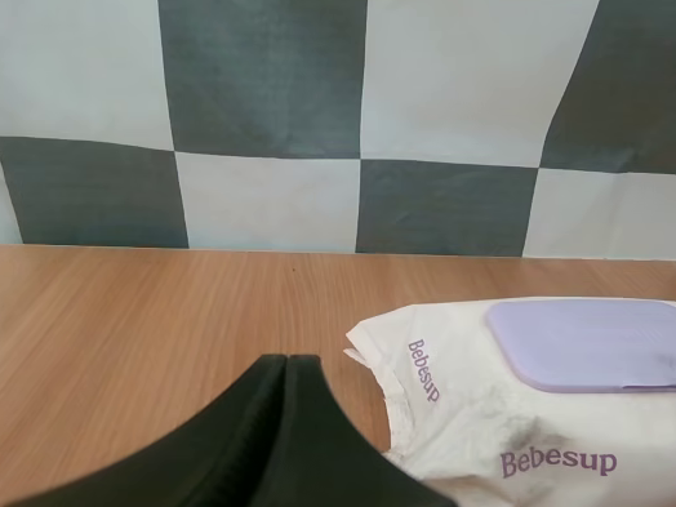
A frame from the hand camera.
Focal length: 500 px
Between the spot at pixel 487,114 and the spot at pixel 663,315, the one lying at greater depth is the spot at pixel 487,114.
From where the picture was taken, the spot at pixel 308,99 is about 40 cm away.
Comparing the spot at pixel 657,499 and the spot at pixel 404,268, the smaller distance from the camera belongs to the spot at pixel 657,499.
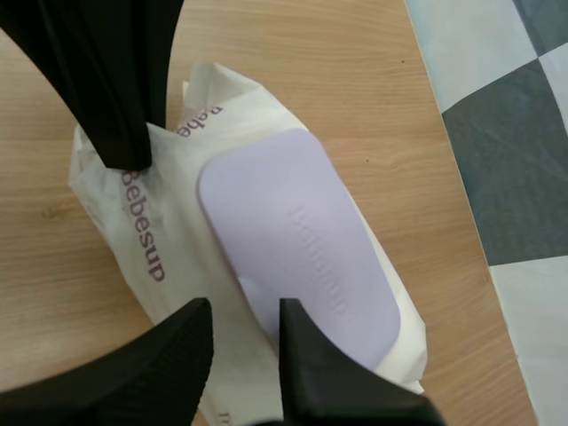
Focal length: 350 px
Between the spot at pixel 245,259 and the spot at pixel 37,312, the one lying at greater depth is the spot at pixel 37,312.
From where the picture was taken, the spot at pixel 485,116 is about 31 cm away.
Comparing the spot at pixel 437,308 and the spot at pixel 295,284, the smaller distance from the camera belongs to the spot at pixel 295,284.
